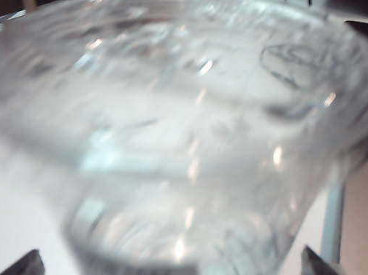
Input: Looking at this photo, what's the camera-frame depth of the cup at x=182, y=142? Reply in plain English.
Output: 25.3 cm from the camera.
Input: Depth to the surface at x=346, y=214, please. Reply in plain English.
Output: It's 16.6 cm away.
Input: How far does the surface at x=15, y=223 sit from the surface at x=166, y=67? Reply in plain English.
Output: That's roughly 22.8 cm.
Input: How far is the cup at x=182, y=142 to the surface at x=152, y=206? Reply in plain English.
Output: Around 6.6 cm, point to point.
